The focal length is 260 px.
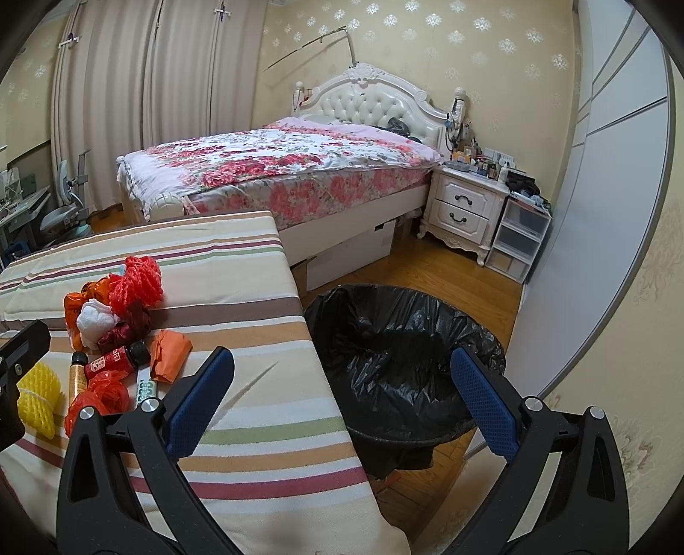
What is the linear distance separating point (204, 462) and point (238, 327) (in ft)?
0.420

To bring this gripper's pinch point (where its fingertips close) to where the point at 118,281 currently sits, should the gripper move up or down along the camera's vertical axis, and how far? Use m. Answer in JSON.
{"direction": "up", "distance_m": 0.030}

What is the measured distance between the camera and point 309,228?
3.236 feet

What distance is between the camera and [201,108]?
2154mm

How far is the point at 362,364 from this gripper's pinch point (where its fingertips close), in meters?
0.286

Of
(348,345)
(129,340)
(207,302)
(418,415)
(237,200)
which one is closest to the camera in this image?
(129,340)

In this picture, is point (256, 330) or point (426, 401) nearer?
point (256, 330)

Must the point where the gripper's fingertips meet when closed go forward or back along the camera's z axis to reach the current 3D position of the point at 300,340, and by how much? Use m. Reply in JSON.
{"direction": "forward", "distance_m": 0.092}

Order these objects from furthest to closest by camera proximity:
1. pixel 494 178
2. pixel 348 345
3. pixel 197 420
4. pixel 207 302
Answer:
pixel 494 178, pixel 348 345, pixel 207 302, pixel 197 420

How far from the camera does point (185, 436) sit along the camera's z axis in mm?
59

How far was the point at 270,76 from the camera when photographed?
8.275 ft

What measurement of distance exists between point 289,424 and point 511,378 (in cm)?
82.8

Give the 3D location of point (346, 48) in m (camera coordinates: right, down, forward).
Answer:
(0.039, -2.261, 1.906)

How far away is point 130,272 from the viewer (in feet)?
0.644

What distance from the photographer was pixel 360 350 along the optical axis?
1.341 feet

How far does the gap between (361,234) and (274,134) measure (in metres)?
1.118

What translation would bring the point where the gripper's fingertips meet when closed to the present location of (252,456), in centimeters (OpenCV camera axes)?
(-5.9, 8.0, 0.4)

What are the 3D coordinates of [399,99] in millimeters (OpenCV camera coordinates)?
(470, -1478, 1820)

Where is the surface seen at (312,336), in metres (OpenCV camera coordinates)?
(-0.042, 0.086, 0.362)

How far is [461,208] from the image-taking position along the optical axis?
61.65 inches

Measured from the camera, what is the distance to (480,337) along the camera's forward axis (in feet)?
1.049

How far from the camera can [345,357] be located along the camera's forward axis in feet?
1.320

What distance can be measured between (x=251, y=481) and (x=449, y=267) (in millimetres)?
1629

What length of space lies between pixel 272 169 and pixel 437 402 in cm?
77.7

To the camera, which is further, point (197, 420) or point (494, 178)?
point (494, 178)

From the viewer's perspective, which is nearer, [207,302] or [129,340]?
[129,340]

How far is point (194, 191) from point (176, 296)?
466 mm
